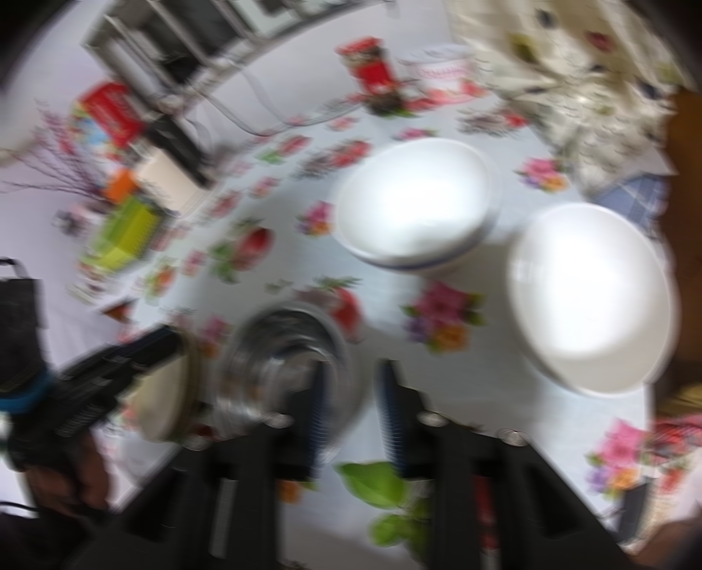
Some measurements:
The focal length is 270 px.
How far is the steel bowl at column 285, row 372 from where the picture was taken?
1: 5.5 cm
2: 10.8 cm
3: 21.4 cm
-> 3
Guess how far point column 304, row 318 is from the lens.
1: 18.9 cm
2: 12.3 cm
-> 1
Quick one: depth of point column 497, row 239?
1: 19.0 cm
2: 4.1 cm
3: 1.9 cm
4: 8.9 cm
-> 1
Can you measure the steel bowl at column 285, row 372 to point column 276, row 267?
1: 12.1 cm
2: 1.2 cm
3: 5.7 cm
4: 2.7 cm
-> 1
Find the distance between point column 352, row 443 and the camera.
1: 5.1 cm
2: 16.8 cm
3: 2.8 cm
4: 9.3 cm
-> 2
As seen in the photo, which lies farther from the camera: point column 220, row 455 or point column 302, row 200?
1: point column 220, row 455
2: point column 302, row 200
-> 2
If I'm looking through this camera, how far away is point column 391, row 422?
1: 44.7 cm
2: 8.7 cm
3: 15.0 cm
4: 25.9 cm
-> 2
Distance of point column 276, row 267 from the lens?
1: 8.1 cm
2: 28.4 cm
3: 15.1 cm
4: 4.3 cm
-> 2
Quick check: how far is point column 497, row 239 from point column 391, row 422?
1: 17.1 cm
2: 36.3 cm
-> 1
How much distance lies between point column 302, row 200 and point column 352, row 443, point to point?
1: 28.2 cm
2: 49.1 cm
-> 1
